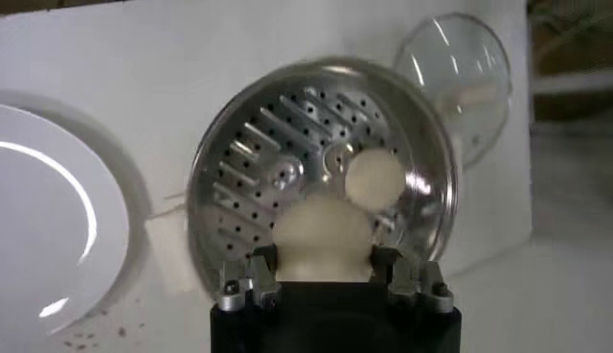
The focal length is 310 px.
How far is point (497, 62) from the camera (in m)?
0.615
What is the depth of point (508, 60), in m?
0.622
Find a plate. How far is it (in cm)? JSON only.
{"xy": [64, 233], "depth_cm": 42.9}
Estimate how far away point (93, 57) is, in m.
0.407
